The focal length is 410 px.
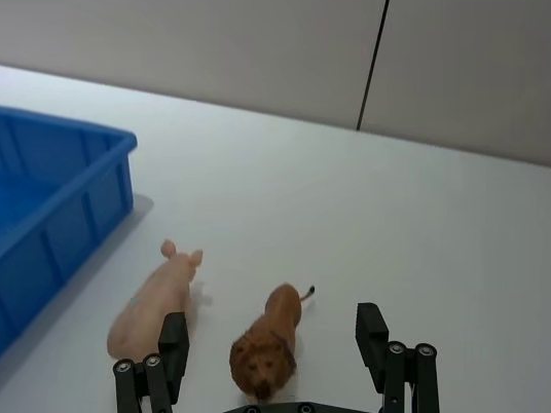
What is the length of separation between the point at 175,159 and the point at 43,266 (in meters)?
0.212

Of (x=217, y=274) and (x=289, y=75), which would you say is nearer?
(x=217, y=274)

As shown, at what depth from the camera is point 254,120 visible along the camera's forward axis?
1.784ft

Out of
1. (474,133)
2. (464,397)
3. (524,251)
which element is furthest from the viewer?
(474,133)

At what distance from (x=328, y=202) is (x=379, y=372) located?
0.271 metres

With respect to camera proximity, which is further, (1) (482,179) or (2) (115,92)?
(2) (115,92)

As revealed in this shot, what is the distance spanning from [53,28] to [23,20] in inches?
1.92

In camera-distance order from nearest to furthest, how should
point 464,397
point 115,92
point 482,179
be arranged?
1. point 464,397
2. point 482,179
3. point 115,92

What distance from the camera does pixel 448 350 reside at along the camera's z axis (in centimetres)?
28.1

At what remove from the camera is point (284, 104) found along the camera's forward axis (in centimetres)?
56.4

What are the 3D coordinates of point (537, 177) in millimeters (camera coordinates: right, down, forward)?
(303, -34, 478)

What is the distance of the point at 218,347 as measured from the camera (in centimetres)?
26.6

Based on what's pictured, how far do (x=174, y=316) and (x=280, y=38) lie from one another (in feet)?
1.433

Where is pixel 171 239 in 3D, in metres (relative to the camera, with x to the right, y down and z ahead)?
(-0.090, 0.029, 0.345)

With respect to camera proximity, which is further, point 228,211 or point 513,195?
point 513,195

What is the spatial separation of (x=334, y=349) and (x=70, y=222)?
0.672 feet

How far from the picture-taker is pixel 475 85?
1.621 ft

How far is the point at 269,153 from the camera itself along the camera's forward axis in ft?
1.564

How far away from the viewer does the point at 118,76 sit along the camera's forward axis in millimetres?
593

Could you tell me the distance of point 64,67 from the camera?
1.972 feet

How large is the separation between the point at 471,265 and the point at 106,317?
297 millimetres

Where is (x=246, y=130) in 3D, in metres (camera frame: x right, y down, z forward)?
(-0.038, -0.096, 0.517)

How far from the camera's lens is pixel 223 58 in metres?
0.545
